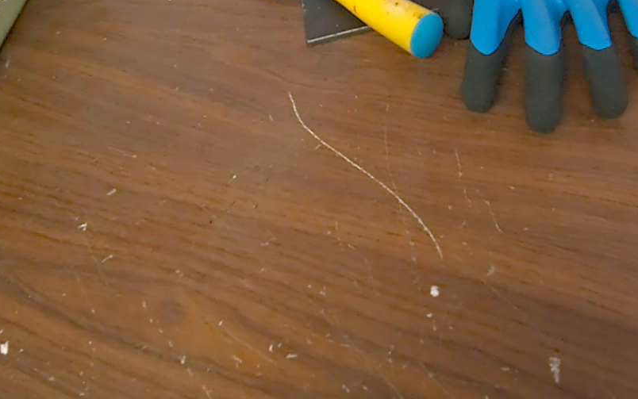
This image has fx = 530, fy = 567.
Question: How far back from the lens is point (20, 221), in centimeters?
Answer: 33.7 cm.

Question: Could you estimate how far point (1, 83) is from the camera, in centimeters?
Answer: 41.7 cm.

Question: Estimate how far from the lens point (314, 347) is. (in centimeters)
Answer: 25.2 cm.

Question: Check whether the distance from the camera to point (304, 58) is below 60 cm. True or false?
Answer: True.

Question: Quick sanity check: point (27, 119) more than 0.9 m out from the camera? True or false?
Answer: False.

